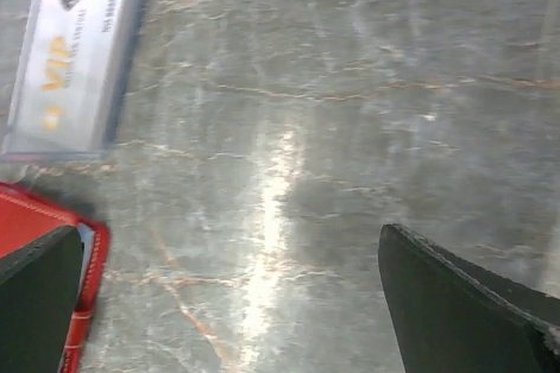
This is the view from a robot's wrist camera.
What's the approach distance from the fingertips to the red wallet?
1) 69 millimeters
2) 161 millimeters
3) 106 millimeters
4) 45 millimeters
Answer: 1
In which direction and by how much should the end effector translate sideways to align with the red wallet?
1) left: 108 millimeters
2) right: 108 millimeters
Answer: 1
